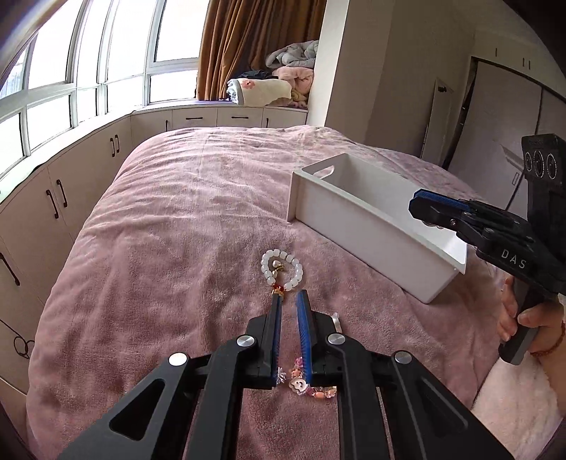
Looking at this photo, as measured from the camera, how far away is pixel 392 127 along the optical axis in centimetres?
154.6

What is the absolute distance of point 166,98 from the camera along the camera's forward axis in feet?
5.181

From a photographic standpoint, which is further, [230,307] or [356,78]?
[356,78]

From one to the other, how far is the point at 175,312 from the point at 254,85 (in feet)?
5.435

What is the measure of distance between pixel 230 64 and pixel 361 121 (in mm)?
1245

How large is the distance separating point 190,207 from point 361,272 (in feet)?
0.991

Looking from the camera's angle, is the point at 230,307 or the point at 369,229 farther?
the point at 369,229

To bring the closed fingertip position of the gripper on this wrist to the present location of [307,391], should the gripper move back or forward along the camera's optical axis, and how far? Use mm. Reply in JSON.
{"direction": "forward", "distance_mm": 48}

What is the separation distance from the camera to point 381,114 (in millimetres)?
1438

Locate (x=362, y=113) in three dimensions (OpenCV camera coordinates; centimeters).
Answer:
(57.6, -98.0, 134.1)

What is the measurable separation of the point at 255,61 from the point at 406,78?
134.2 cm

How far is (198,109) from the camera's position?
1304 mm

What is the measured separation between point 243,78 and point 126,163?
52.80 inches

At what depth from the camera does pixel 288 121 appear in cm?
157.1

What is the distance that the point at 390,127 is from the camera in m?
1.544

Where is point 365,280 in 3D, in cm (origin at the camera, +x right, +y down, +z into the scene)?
(11.6, 5.2, 29.9)

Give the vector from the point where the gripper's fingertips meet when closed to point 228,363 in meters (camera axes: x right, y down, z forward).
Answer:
(-0.018, 0.003, -0.070)

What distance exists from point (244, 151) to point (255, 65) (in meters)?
1.632

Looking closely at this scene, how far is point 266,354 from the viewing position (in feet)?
0.222

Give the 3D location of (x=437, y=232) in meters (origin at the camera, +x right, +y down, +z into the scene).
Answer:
(0.300, -0.023, 0.353)

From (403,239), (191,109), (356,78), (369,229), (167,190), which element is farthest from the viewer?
(191,109)

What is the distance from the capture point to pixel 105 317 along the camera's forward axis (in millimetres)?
175

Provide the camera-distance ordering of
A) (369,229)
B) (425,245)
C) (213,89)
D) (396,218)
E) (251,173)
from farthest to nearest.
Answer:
(213,89) > (251,173) > (396,218) > (369,229) > (425,245)

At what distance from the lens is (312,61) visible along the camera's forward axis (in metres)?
1.314

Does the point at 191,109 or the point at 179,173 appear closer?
the point at 179,173

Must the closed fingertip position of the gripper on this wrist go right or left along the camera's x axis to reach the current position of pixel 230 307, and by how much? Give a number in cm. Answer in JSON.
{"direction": "left", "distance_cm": 6.2}

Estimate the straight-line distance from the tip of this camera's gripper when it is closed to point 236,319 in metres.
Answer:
0.121
